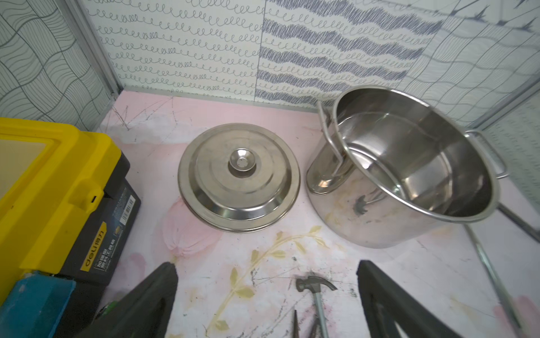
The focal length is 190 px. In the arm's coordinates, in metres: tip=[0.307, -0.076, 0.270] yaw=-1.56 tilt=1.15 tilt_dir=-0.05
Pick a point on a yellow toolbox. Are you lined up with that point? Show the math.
Yellow toolbox: at (60, 163)
Where the gripper would land, going straight down: (243, 309)
Error right in the picture ≈ -0.198 m
Error up in the picture ≈ 0.100 m
Picture right, in the arm's axes = (cos(yaw), sin(yaw)) = (cos(-1.56), sin(-1.56)) = (0.011, -1.000)
Picture up, in the arm's axes = (-sin(yaw), cos(yaw)) = (1.000, 0.011)
Move = error right * picture right + error up * picture up = -0.198 * (0.011, -1.000) + 0.100 * (1.000, 0.011) = (0.098, 0.199) m
New position = tip + move = (0.307, -0.076) + (0.098, 0.199) = (0.405, 0.123) m
Distance to move = sqrt(0.098^2 + 0.199^2) = 0.222 m
Lined up (within 0.02 m)? 0.222 >= 0.02, so no
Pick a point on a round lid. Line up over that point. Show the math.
Round lid: at (239, 171)
Where the gripper would land, going straight down: (243, 309)
Error right in the picture ≈ -0.026 m
Error up in the picture ≈ 0.216 m
Picture right, in the arm's axes = (cos(yaw), sin(yaw)) = (cos(-1.56), sin(-1.56)) = (0.011, -1.000)
Picture up, in the arm's axes = (-sin(yaw), cos(yaw)) = (1.000, 0.011)
Move = error right * picture right + error up * picture up = -0.026 * (0.011, -1.000) + 0.216 * (1.000, 0.011) = (0.216, 0.028) m
New position = tip + move = (0.307, -0.076) + (0.216, 0.028) = (0.523, -0.048) m
Distance to move = sqrt(0.216^2 + 0.028^2) = 0.218 m
Already lined up (within 0.02 m)? 0.218 >= 0.02, so no
